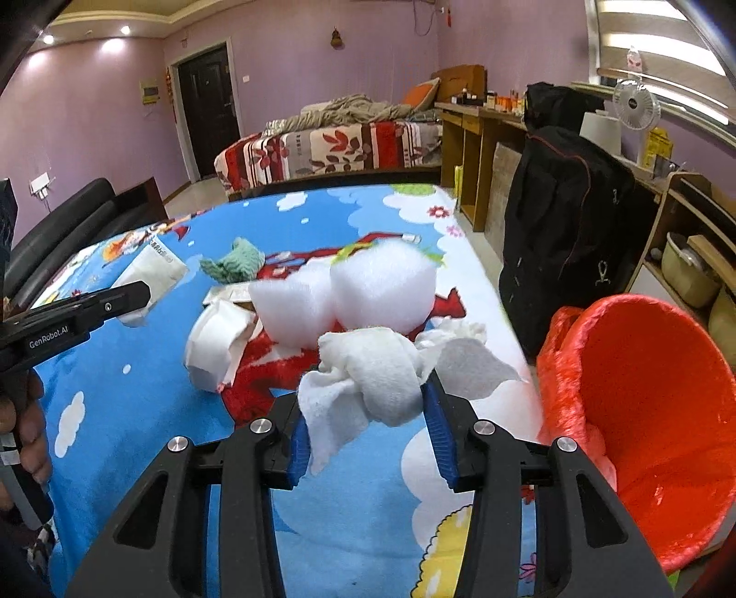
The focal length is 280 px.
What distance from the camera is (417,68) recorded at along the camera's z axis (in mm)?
2527

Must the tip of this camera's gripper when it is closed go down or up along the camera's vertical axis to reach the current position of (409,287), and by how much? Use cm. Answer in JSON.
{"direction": "up", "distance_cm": 4.8}

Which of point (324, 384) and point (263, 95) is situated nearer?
point (324, 384)

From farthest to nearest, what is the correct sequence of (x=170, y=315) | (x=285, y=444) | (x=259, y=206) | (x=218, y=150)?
(x=218, y=150) → (x=259, y=206) → (x=170, y=315) → (x=285, y=444)

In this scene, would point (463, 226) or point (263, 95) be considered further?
point (263, 95)

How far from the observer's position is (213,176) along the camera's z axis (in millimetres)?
3450

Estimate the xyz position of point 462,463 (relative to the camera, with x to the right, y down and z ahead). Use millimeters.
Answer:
(25, 43, 64)

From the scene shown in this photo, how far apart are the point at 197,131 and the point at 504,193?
4125 millimetres

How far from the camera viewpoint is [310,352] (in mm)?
224

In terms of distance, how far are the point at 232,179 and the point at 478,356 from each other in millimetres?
2510

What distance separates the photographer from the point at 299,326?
0.685 feet

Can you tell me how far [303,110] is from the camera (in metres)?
2.51

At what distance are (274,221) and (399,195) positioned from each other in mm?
216

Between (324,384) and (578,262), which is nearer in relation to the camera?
(324,384)

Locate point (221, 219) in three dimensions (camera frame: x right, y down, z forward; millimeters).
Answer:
(-281, -160, 468)

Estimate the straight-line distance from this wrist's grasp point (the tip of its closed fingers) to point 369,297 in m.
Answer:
0.07

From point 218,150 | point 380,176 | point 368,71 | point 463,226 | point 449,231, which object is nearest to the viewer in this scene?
point 449,231

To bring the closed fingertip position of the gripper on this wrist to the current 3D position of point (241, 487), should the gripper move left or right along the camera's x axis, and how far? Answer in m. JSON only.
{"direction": "left", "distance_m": 0.031}

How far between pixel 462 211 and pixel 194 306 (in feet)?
5.86

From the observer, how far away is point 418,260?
0.20 metres

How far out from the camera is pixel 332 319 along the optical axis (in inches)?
9.04

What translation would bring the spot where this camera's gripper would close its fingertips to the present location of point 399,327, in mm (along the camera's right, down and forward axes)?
(21, -19, 83)

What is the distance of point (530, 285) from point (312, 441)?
0.90 metres

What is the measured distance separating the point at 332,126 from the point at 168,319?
2268 millimetres

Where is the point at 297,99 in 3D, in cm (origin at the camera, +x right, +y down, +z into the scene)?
(-89.8, -255.7, 278.1)

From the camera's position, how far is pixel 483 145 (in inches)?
47.30

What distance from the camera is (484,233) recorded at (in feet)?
4.96
